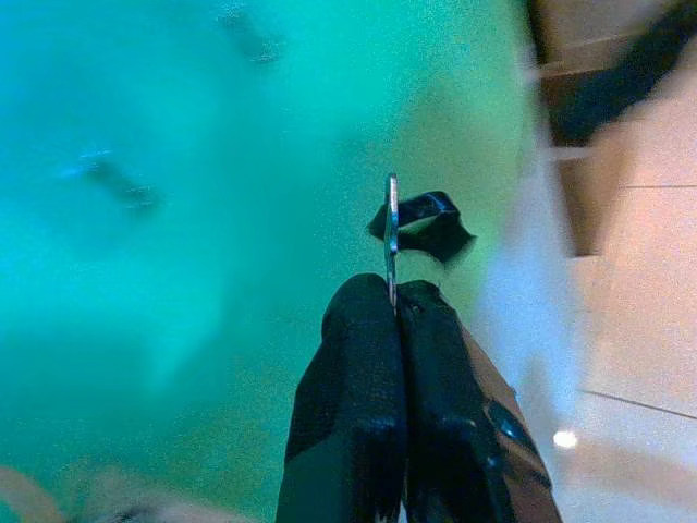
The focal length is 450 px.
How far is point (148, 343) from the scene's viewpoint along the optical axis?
0.549 ft

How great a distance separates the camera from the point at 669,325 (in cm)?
85.3

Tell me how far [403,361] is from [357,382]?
0.011 metres

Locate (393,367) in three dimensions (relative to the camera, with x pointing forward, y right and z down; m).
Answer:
(0.067, 0.006, 0.016)

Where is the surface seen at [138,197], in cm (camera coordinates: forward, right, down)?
(16.0, -7.7, -2.3)

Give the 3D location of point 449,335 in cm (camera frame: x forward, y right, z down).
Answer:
(7.2, 1.6, 1.2)

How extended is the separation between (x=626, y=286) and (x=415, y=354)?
102.3cm

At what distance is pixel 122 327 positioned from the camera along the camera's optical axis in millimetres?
159

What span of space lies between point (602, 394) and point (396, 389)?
932 millimetres

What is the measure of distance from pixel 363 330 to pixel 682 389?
960mm

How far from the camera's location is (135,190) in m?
0.158

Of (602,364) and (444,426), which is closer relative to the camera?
(444,426)

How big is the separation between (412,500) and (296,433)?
0.065 ft

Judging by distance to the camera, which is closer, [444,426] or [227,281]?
[444,426]

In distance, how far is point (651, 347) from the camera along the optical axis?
84.8cm

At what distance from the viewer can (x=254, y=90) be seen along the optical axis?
7.76 inches

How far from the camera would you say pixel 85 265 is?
0.148 meters

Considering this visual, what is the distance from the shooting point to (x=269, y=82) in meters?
0.203

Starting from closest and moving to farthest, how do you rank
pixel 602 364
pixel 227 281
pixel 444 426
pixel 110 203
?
pixel 444 426
pixel 110 203
pixel 227 281
pixel 602 364

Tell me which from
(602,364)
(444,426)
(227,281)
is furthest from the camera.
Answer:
(602,364)

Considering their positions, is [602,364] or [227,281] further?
[602,364]

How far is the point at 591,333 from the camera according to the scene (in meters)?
0.897

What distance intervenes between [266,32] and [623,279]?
96.5cm
